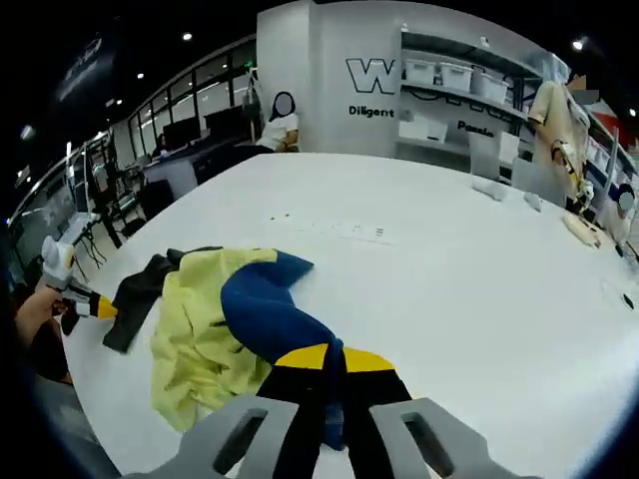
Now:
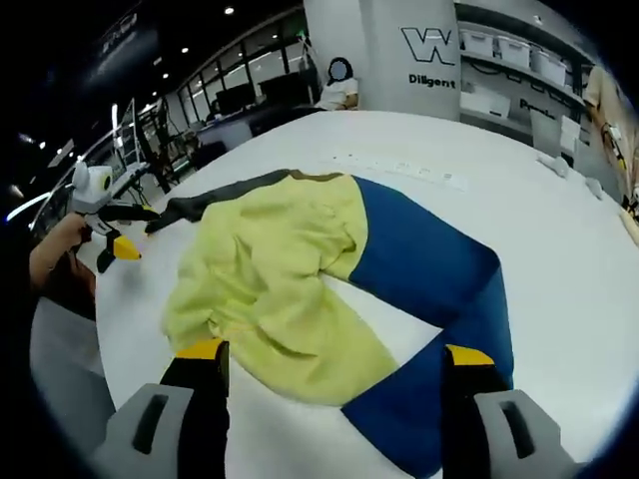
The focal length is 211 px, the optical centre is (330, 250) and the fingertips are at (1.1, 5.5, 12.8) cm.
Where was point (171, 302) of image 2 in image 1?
[156, 381]
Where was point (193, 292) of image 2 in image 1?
[172, 372]
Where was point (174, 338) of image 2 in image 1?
[172, 415]
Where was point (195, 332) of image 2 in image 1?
[184, 404]
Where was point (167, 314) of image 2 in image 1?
[155, 392]
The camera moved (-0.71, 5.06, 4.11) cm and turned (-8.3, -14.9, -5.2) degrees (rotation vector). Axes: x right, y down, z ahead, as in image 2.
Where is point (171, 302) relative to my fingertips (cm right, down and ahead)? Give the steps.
Match in image 1: (156, 381)
Lens distortion: too large to triangulate
Estimated depth ≈ 15.1 cm
Right of the camera ≈ -14.9 cm
Down from the camera ≈ 4.9 cm
From the fingertips = (right, down, depth) - fingertips = (-14.9, 4.9, 15.1) - (1.1, 5.5, 12.8) = (-16.0, -0.6, 2.3) cm
Would the fingertips close on that exact spot? no
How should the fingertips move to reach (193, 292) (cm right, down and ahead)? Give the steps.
Match in image 1: (172, 372)
Lens distortion: too large to triangulate
Estimated depth ≈ 15.6 cm
Right of the camera ≈ -12.2 cm
Down from the camera ≈ 3.8 cm
From the fingertips = (right, down, depth) - fingertips = (-12.2, 3.8, 15.6) - (1.1, 5.5, 12.8) = (-13.3, -1.7, 2.8) cm
Would the fingertips close on that exact spot? no
